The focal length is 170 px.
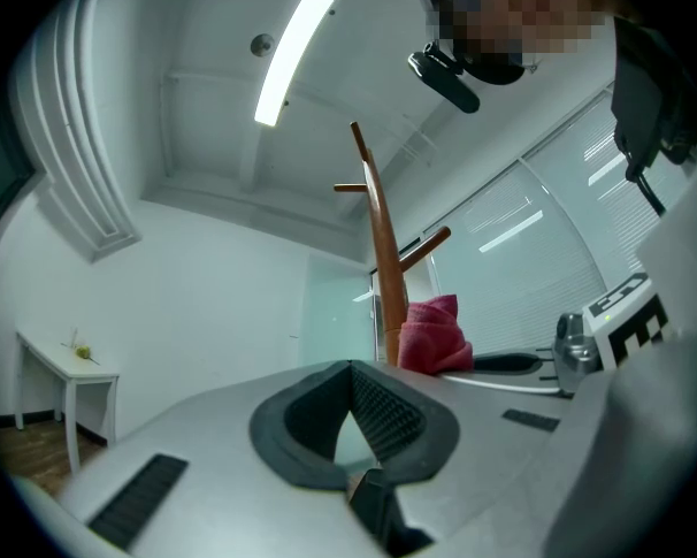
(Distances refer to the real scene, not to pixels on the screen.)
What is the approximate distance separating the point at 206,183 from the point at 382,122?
2.336 m

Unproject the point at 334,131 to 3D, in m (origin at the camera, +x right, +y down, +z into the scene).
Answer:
(-0.163, -1.714, 1.646)

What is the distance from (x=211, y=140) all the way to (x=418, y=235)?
2.680 m

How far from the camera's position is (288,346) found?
1519 millimetres

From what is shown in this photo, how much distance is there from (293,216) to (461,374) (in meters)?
2.475

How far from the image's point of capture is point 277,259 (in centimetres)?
180.9

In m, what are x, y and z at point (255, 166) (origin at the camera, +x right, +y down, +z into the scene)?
(-1.151, -1.408, 1.775)

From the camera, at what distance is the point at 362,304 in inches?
83.38

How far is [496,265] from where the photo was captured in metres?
1.002

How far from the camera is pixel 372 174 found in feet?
1.101

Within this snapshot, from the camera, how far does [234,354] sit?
1260 millimetres

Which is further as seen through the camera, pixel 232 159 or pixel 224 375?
pixel 232 159

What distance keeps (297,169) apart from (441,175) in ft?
5.859

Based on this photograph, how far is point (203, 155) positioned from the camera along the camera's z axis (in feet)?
5.048

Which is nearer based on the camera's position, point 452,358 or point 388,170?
point 452,358

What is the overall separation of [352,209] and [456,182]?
166.2 cm

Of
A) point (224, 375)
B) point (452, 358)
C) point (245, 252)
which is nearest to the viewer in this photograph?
point (452, 358)

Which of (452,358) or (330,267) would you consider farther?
(330,267)

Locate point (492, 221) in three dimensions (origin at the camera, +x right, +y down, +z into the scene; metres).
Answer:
(1.090, -0.432, 1.052)

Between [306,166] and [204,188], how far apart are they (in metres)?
1.393

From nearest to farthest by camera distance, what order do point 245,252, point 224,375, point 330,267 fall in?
point 224,375, point 245,252, point 330,267

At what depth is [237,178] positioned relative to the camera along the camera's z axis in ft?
6.549

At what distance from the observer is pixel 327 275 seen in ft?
6.683
